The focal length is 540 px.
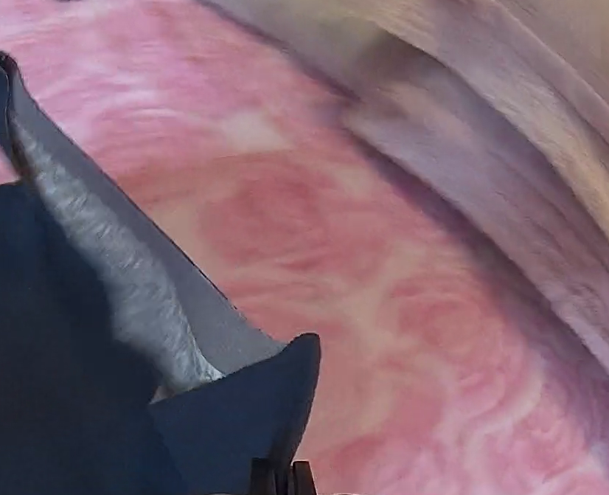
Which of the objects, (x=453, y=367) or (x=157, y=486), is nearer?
(x=157, y=486)

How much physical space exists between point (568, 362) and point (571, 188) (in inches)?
6.66

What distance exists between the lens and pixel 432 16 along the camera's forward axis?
0.400m

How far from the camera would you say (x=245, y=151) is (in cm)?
50.0

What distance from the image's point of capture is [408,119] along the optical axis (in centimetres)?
43.9

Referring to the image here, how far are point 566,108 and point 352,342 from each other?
0.779 feet

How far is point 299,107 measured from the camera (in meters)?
0.549

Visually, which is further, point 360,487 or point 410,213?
point 410,213

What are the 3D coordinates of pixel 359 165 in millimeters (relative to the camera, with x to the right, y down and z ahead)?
(53, -79, 515)

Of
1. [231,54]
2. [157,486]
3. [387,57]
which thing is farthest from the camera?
[231,54]

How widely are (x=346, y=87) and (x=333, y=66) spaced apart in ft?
0.083

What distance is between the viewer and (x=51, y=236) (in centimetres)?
35.6

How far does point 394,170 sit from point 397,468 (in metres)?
0.276

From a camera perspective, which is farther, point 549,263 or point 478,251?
point 478,251

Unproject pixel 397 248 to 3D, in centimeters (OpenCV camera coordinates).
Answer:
(8.0, 0.0, 46.8)

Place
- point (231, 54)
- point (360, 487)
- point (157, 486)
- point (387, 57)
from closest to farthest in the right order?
1. point (157, 486)
2. point (360, 487)
3. point (387, 57)
4. point (231, 54)

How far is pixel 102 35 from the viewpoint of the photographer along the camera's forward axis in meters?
0.570

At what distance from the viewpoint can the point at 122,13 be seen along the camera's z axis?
60.2 centimetres

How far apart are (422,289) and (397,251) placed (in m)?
0.041

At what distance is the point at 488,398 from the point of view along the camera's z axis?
1.329 feet

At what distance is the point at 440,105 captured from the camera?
0.403 metres

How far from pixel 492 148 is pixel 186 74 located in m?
0.332

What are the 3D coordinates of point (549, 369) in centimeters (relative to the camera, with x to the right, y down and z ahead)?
(21.3, 9.9, 42.4)
